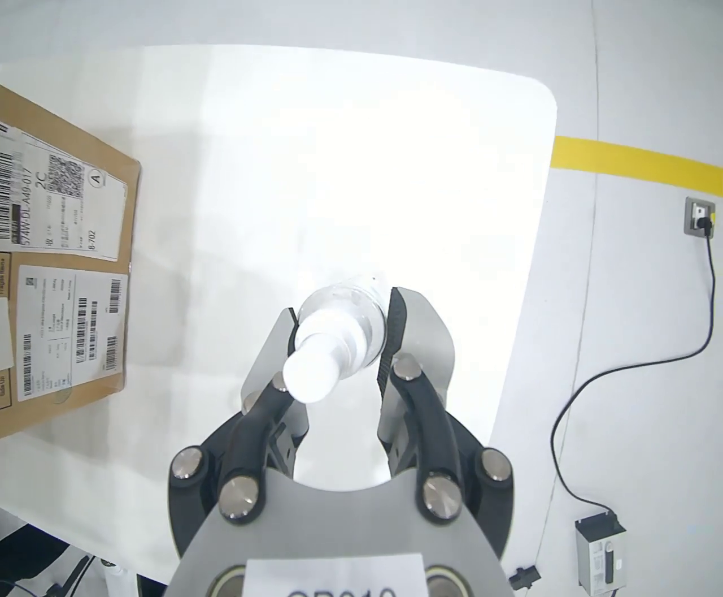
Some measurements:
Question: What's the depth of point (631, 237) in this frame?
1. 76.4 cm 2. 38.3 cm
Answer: 1.

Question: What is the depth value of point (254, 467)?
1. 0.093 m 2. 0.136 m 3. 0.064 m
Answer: 3.

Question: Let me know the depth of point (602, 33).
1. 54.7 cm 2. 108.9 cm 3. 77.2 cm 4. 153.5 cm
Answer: 3.

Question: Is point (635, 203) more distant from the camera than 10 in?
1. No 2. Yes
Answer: 2.

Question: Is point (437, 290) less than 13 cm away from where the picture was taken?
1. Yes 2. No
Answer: 2.

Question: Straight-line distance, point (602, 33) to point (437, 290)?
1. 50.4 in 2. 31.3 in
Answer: 1.

